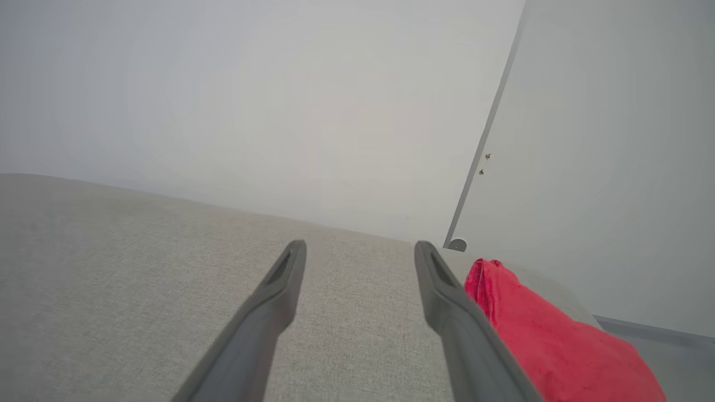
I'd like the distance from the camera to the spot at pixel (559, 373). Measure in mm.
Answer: about 228 millimeters
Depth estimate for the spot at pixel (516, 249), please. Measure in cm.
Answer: about 72 centimeters
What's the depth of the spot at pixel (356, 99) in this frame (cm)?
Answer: about 54 centimeters
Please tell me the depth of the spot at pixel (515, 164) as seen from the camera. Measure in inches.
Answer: about 25 inches
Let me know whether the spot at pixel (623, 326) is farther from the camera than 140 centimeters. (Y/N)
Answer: N
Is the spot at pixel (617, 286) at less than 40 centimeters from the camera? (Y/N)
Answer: N
